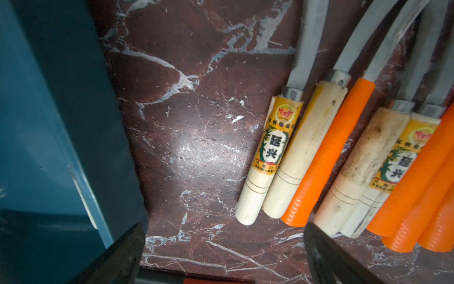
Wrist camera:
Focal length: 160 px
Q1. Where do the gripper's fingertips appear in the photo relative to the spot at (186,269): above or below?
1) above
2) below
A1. 1) above

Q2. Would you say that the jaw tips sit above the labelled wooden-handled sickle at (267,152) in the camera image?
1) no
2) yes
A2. 1) no

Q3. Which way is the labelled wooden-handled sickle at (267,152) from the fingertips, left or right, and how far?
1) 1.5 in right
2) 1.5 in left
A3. 1) 1.5 in right

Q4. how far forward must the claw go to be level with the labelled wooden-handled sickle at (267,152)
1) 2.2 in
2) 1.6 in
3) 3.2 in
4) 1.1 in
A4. 1) 2.2 in

